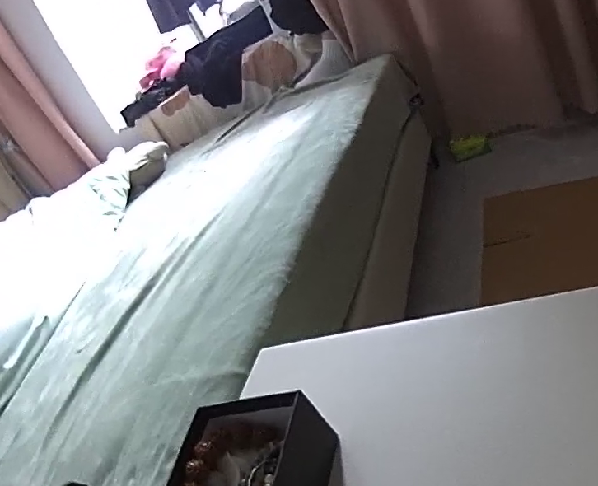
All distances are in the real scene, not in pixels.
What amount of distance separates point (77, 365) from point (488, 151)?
1.386 m

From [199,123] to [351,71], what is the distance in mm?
694

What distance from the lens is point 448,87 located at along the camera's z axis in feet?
5.182

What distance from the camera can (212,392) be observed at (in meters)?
0.498

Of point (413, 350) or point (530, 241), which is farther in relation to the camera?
point (530, 241)

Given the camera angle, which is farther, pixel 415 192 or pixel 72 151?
pixel 72 151

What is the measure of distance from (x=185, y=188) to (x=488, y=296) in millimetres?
818

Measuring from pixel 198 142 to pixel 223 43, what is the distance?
41.2 cm

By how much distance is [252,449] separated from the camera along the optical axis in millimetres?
359

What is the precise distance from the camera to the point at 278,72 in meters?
1.796

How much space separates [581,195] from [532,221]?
0.530ft

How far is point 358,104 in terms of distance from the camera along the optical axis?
3.854ft

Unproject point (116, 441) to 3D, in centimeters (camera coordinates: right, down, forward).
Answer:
(-21.9, 20.9, 52.7)

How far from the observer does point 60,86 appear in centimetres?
204.4

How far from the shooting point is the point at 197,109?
1965 millimetres

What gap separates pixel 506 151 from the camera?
5.157ft

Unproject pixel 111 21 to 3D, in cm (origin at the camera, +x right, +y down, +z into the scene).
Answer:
(-90.6, -107.0, 210.5)

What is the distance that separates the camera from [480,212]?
1.348 metres

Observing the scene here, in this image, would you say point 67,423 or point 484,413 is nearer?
point 484,413

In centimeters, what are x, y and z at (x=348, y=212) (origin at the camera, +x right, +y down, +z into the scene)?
(8.3, -5.2, 87.1)

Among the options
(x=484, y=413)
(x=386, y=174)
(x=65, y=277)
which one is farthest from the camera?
(x=65, y=277)

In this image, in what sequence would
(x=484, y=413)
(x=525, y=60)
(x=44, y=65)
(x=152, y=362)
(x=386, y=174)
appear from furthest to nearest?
(x=44, y=65) → (x=525, y=60) → (x=386, y=174) → (x=152, y=362) → (x=484, y=413)

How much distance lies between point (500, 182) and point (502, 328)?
1.175m
